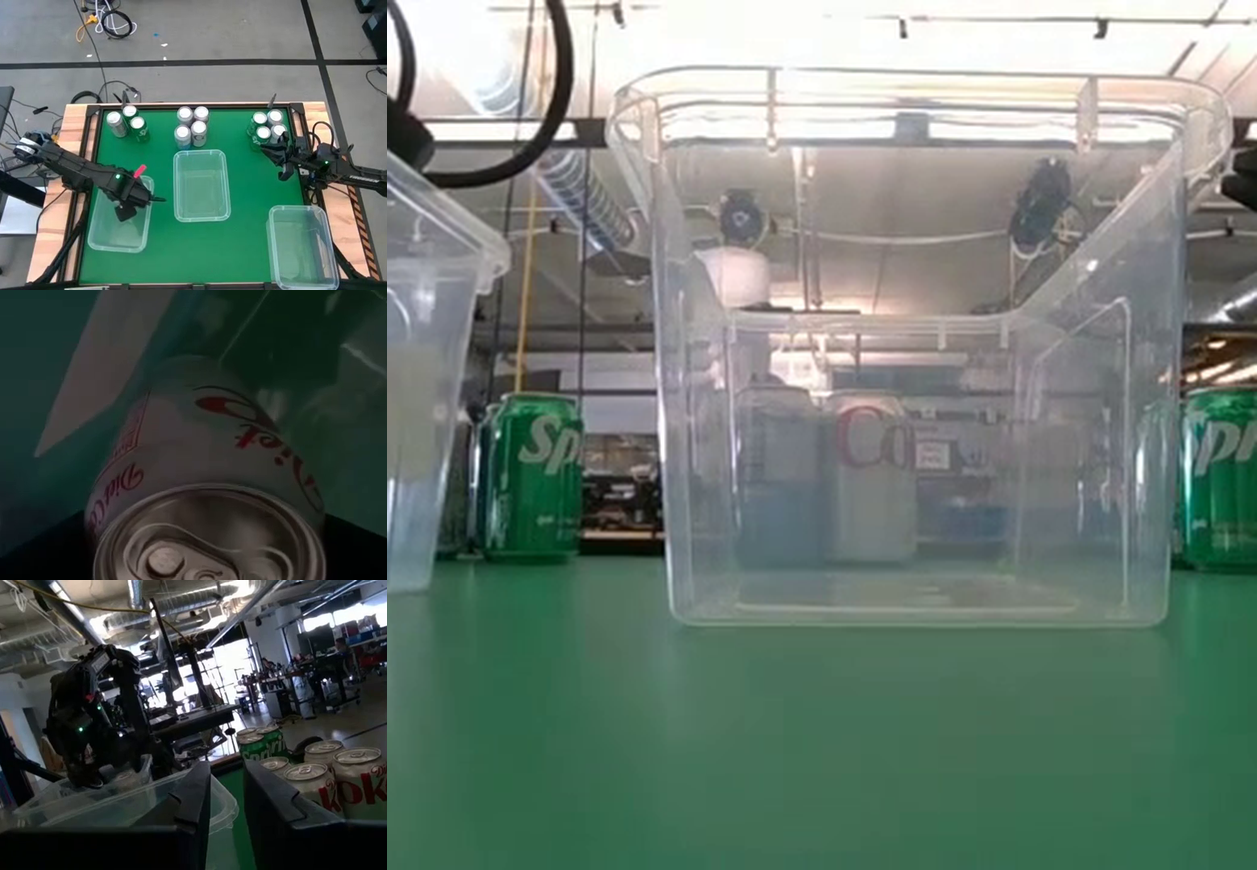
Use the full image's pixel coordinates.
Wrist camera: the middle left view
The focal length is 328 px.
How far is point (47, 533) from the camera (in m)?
0.087
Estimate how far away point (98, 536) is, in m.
0.084
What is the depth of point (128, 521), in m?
0.080
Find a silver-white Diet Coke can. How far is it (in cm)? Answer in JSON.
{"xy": [205, 501], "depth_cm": 7.8}
